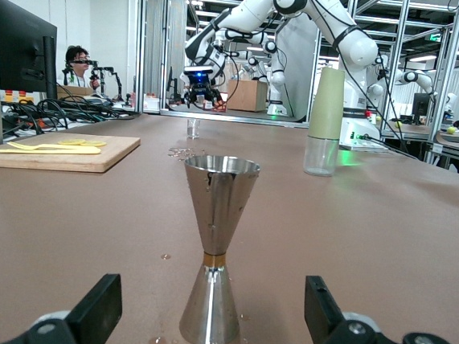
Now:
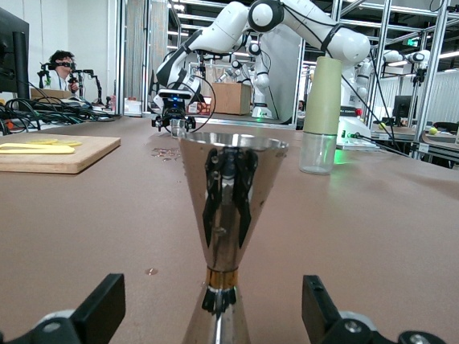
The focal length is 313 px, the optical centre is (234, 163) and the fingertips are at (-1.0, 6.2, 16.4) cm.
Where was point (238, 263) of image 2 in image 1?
[225, 249]
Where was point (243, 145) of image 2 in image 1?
[229, 167]
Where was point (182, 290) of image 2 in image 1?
[189, 271]
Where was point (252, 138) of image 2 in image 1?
[237, 161]
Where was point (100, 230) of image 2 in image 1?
[124, 222]
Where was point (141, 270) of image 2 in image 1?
[158, 255]
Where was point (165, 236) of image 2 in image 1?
[177, 229]
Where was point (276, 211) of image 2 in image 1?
[275, 210]
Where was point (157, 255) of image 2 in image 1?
[171, 244]
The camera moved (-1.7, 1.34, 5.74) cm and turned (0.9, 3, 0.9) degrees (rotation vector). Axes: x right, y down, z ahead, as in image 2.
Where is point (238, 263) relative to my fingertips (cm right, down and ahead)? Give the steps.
Match in image 1: (225, 249)
Lens distortion: small
Corrected for the turn = (225, 249) rotated by (-0.9, -3, -0.9) degrees = (210, 255)
Disparity in x = 210 - 238 = -28 px
Pixels from centre = 210 - 234 = -24 px
Depth = (focal length * move right - pixels from centre * move ahead) / disparity = (313 * (-1.7) - (-24) * 5.74) / (-28) = (-532.1 - (-137.76)) / (-28) = -394.34 / (-28) = 14.1 cm
Right of the camera = (x - centre x) * depth / focal length = (238 - 234) * 14.1 / 313 = 0.2 cm
Down from the camera = (y - centre y) * depth / focal length = (263 - 163) * 14.1 / 313 = 4.5 cm
Offset = (right, down, depth) - fingertips = (0.2, 4.5, 14.1) - (-1.0, 6.2, 16.4) = (1.2, -1.7, -2.3) cm
Would closing now pinch that exact spot? no
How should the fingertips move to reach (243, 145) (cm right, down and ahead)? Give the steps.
Match in image 1: (229, 167)
Lens distortion: small
Corrected for the turn = (229, 167) rotated by (-0.9, -3, -0.9) degrees = (213, 172)
Disparity in x = 213 - 243 = -30 px
Pixels from centre = 213 - 234 = -21 px
Depth = (focal length * move right - pixels from centre * move ahead) / disparity = (313 * (-1.7) - (-21) * 5.74) / (-30) = (-532.1 - (-120.54)) / (-30) = -411.56 / (-30) = 13.7 cm
Right of the camera = (x - centre x) * depth / focal length = (243 - 234) * 13.7 / 313 = 0.4 cm
Down from the camera = (y - centre y) * depth / focal length = (145 - 163) * 13.7 / 313 = -0.8 cm
Offset = (right, down, depth) - fingertips = (0.4, -0.8, 13.7) - (-1.0, 6.2, 16.4) = (1.4, -7.0, -2.7) cm
Would closing now pinch that exact spot? no
